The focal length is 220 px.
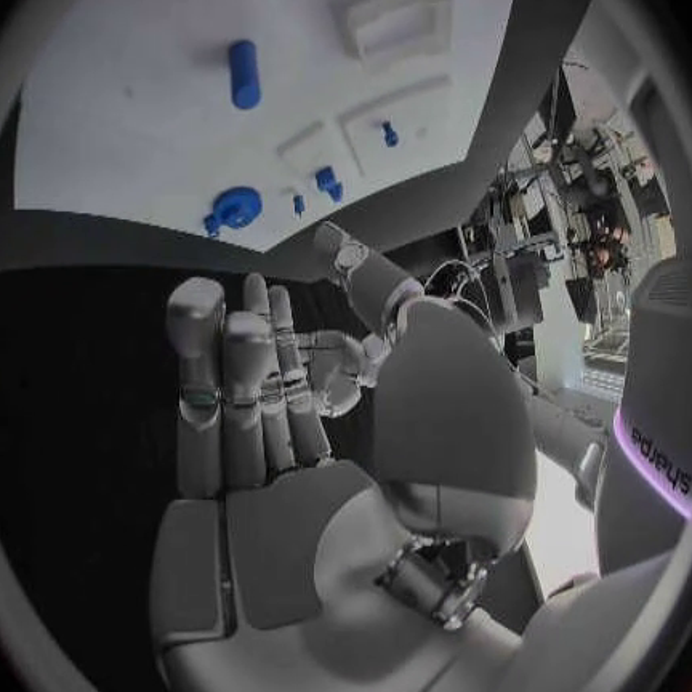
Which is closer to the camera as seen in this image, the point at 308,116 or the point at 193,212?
the point at 308,116

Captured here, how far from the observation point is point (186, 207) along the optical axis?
191 millimetres

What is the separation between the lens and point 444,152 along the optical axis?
0.25 meters

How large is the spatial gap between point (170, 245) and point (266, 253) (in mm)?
214

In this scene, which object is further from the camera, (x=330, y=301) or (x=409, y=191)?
(x=330, y=301)

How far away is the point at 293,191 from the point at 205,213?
120mm

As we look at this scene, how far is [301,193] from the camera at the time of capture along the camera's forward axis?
26.5cm

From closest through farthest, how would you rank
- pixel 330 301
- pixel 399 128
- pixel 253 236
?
pixel 399 128 → pixel 253 236 → pixel 330 301

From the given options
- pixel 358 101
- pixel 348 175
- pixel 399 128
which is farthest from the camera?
pixel 348 175

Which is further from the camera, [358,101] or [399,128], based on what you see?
[399,128]

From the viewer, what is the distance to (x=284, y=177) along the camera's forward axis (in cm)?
22.0

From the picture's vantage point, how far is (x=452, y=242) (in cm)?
124.2

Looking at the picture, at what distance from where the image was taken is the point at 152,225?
18.5 cm

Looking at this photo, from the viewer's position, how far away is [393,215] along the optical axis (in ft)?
1.46

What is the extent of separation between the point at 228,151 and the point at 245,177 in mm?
44

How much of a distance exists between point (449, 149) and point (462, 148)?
0.02m

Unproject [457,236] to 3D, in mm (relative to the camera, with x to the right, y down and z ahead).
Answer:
(653, -507, 1100)

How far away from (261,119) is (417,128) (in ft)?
0.56

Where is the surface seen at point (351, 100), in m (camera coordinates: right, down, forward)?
(0.007, -0.176, 0.144)

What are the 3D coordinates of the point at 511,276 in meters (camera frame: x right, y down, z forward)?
(1.043, -0.341, 1.096)

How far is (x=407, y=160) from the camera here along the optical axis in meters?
0.25

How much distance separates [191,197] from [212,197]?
26 millimetres

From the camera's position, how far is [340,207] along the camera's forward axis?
0.34 meters
